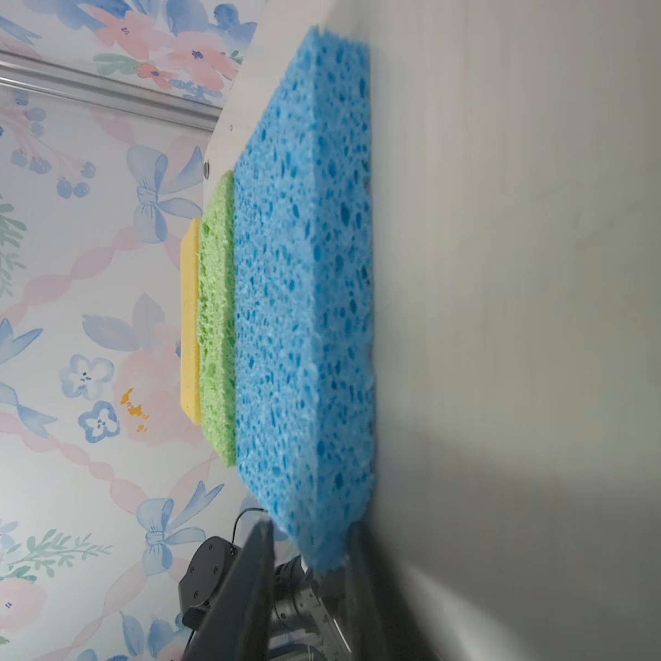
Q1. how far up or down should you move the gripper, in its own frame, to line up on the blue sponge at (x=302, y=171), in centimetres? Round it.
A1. 8 cm up

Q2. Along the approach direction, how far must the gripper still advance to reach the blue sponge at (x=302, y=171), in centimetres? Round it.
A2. 3 cm

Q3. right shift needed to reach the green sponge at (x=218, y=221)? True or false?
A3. False

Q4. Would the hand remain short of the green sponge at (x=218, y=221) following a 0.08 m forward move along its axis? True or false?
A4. True

